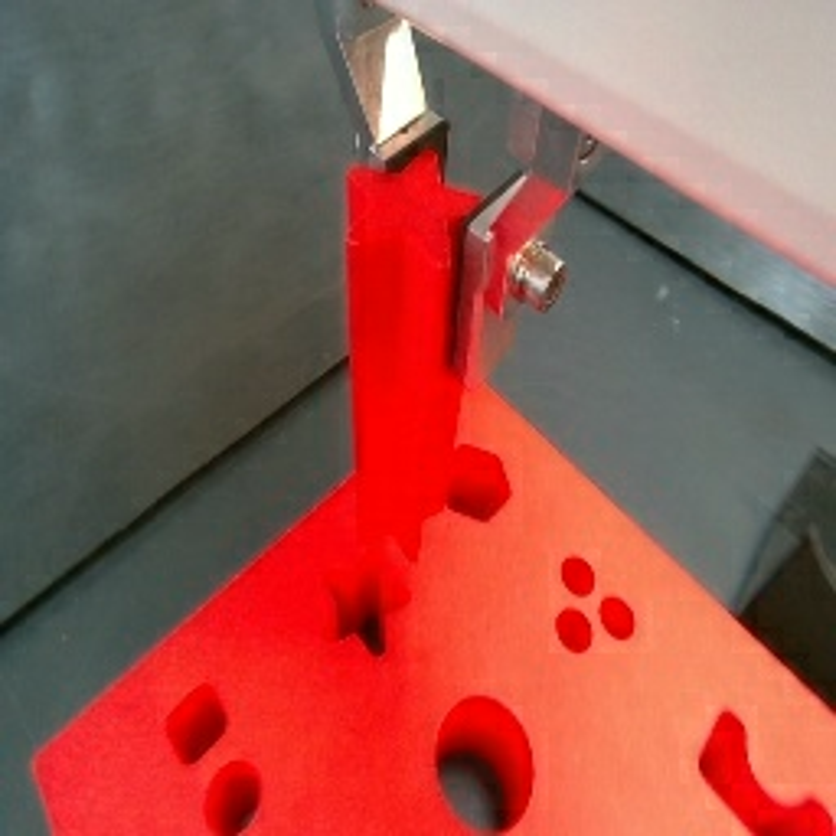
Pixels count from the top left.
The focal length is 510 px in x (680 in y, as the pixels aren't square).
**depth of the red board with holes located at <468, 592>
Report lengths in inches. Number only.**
8.5

